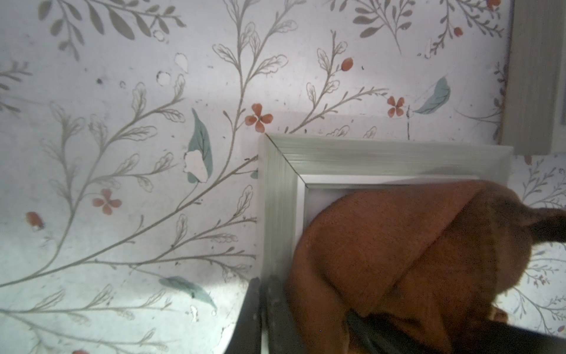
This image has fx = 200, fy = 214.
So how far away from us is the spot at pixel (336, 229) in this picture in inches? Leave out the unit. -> 3.9
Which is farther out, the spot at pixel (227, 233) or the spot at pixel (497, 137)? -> spot at pixel (497, 137)
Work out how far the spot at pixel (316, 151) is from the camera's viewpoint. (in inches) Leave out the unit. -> 4.0
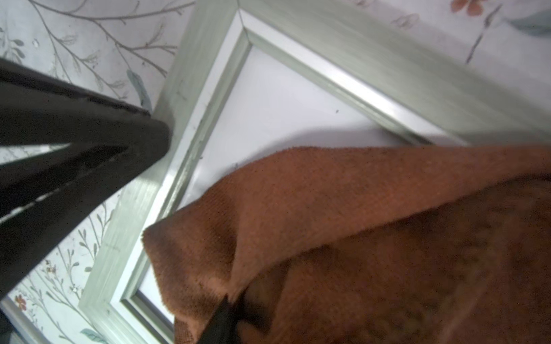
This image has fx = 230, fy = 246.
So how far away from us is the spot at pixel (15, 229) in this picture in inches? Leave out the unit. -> 2.6
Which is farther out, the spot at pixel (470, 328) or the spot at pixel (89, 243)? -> spot at pixel (89, 243)
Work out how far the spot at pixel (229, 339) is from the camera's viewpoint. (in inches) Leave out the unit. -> 2.9
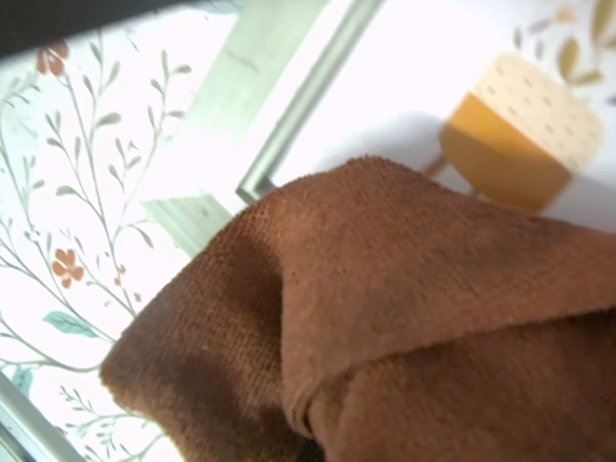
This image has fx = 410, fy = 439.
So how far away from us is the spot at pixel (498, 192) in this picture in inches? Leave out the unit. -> 3.9
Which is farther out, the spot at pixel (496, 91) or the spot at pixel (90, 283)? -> spot at pixel (90, 283)
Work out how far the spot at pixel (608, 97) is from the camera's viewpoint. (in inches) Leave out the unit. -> 3.3
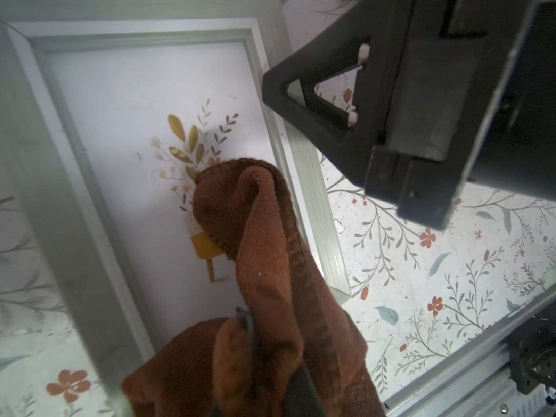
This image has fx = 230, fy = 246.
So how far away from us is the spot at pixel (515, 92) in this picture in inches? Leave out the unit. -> 2.5
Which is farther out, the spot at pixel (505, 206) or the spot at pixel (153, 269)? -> spot at pixel (505, 206)
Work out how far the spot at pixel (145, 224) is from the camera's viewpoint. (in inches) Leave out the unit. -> 5.1
